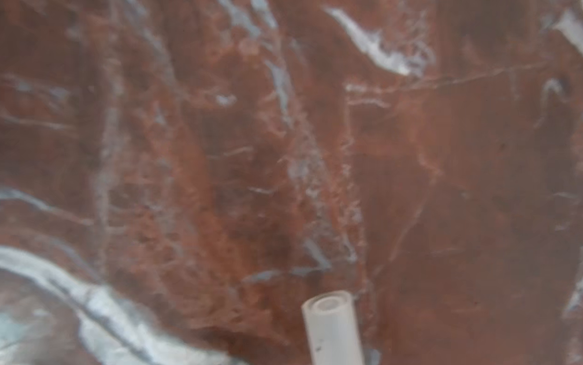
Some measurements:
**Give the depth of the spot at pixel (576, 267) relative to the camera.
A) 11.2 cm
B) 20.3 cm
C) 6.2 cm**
A

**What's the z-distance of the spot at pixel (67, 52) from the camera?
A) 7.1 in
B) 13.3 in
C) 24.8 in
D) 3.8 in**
D

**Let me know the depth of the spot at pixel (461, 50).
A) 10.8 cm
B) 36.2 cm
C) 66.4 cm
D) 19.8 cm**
A

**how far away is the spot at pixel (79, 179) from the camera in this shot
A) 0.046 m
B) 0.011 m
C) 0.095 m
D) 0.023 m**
C

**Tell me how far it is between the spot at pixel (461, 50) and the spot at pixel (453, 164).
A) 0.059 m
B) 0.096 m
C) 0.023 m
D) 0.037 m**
D

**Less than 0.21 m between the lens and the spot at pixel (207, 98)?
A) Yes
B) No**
A

